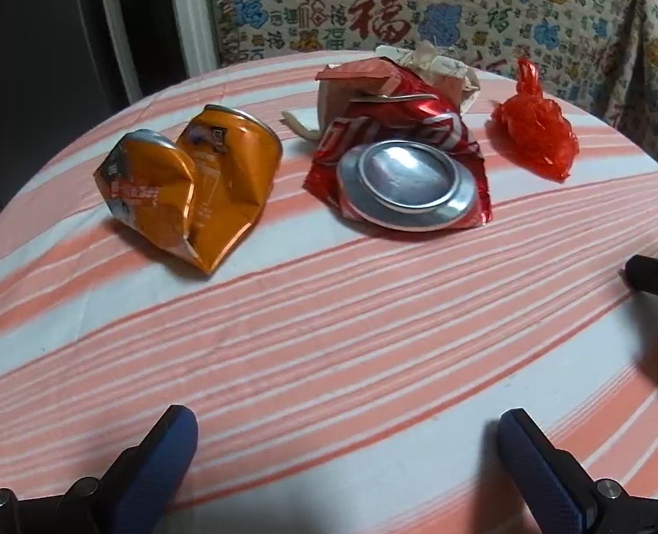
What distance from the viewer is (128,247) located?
0.558 ft

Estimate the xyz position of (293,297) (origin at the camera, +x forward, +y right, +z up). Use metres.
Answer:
(0.144, -0.015, -0.012)

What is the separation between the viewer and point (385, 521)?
0.285 feet

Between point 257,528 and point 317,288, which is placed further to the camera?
point 317,288

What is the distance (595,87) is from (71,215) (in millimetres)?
1104

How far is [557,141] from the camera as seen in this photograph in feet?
0.61

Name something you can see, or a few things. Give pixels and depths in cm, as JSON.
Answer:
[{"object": "flattened red can", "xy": [400, 181], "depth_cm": 16.0}, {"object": "crushed orange can", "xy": [186, 193], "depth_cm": 13.2}]

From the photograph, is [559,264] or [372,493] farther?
[559,264]

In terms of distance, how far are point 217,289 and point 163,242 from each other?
3.1 cm

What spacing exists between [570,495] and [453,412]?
5.7 cm

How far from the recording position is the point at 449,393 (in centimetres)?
11.4

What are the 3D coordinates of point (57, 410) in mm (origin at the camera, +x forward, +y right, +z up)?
(110, -117, -56)

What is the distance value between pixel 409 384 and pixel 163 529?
100mm

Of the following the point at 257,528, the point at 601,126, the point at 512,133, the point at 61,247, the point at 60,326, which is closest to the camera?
the point at 257,528

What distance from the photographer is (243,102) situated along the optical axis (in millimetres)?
284

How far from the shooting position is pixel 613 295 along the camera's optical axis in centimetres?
14.1

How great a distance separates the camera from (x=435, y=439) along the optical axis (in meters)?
0.10

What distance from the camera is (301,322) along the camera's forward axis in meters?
0.14
